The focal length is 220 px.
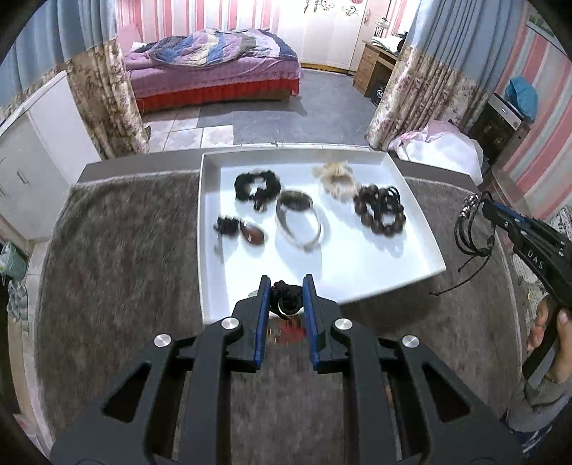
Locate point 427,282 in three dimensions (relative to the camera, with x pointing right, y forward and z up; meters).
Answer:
(0.222, 0.285, -0.083)

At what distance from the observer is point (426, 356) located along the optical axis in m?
0.056

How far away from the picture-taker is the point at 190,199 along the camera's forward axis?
30.1 centimetres

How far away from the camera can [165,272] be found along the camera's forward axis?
24.4 centimetres

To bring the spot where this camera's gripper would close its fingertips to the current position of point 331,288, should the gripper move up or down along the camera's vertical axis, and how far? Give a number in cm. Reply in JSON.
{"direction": "down", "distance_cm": 3.9}

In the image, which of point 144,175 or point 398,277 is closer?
point 398,277

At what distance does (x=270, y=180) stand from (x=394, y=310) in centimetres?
25.4

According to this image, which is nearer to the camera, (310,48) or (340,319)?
(340,319)

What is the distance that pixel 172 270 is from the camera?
24.7 cm

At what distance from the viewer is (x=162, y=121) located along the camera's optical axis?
161.3 centimetres

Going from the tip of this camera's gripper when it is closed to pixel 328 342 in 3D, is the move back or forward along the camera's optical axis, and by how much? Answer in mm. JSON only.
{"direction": "back", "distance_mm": 57}

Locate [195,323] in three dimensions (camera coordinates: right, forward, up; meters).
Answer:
(-0.102, 0.221, -0.107)

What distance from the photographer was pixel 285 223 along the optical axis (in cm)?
29.9

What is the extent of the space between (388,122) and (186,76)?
171.6cm

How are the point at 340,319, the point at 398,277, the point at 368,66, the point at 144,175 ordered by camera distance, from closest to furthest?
the point at 340,319 → the point at 398,277 → the point at 144,175 → the point at 368,66

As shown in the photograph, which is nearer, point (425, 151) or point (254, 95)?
point (425, 151)

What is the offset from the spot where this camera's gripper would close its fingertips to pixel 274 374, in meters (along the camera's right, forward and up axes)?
(-0.012, 0.074, -0.124)

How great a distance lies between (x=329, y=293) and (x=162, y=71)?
2106 millimetres

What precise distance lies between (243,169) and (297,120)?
168.7 cm

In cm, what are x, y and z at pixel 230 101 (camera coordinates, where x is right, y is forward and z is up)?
(-53.8, 185.8, 125.4)

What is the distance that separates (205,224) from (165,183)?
11.3 cm

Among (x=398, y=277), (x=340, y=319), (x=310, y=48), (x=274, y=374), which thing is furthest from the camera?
(x=310, y=48)

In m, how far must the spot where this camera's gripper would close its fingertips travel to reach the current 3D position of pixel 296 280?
0.137

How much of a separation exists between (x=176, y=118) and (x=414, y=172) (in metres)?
1.959

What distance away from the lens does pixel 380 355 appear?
0.065 meters

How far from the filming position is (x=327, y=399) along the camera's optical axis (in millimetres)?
193

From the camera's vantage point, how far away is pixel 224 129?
1597 mm
